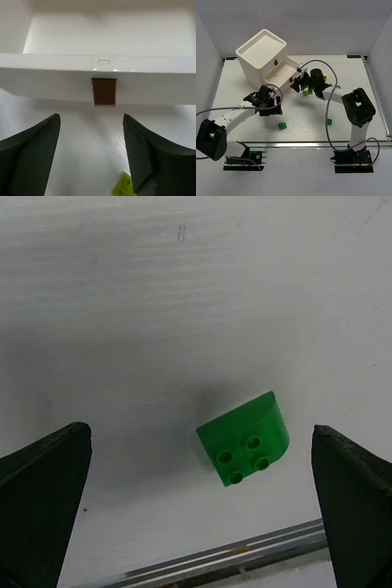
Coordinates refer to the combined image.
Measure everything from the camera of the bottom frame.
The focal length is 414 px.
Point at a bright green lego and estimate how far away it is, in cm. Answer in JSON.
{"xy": [246, 438], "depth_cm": 21.3}
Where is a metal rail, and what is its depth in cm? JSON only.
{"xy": [306, 535], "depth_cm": 30.2}
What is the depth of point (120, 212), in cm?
16.6
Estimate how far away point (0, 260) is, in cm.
16.2
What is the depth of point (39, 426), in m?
0.20
